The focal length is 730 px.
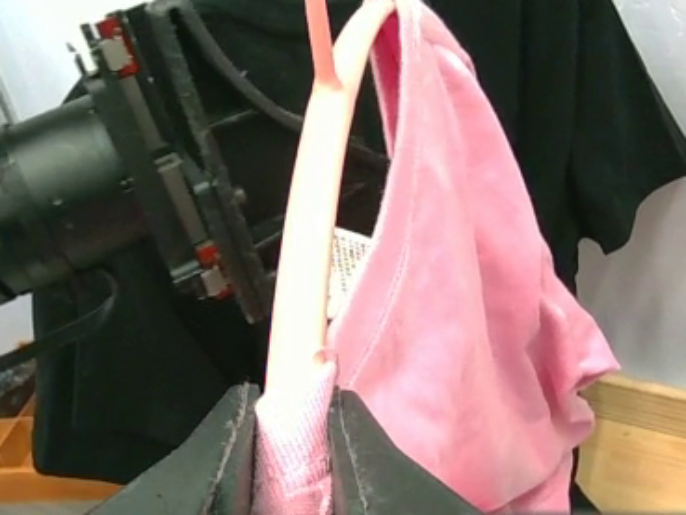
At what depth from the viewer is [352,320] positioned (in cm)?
16.3

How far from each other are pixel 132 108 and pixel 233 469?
0.524 feet

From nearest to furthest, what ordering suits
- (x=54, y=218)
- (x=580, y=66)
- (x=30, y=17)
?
(x=54, y=218), (x=580, y=66), (x=30, y=17)

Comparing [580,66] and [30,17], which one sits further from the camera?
[30,17]

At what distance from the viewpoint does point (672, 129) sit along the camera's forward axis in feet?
1.976

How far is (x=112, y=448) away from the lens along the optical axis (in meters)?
0.464

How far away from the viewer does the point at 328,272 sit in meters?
0.144

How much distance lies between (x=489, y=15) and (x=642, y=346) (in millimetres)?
417

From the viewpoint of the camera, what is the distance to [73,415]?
0.460 meters

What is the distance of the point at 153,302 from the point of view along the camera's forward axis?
0.430 metres

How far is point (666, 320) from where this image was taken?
741mm

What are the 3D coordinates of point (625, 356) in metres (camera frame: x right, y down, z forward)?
(0.298, 0.105, 0.780)

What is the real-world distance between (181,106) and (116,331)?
9.92 inches

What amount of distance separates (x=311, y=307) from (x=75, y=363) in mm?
362

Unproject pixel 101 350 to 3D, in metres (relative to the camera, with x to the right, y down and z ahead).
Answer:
(-0.149, 0.057, 0.439)

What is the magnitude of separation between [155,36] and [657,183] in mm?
510

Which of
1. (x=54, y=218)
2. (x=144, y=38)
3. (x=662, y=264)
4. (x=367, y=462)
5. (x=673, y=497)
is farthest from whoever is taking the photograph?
(x=662, y=264)

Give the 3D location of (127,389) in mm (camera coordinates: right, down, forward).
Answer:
(-133, 82, 440)

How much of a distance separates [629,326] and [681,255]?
0.097m

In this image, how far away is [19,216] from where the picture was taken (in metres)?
0.234

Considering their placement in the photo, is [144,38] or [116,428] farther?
[116,428]

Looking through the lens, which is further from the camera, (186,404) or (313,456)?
(186,404)

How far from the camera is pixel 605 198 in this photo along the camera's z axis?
0.584 metres
